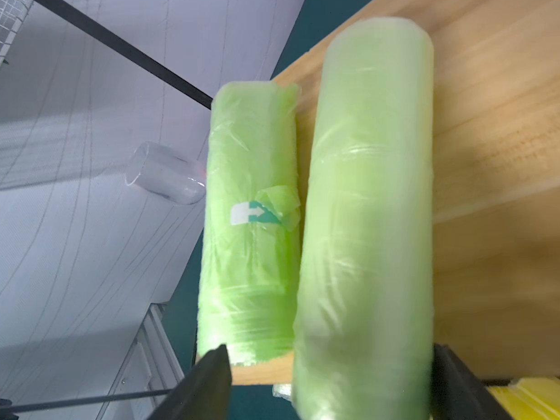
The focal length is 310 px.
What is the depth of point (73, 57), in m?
0.45
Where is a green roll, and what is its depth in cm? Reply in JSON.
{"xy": [366, 311], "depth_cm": 9.2}
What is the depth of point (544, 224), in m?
0.10
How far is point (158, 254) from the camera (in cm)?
61.8
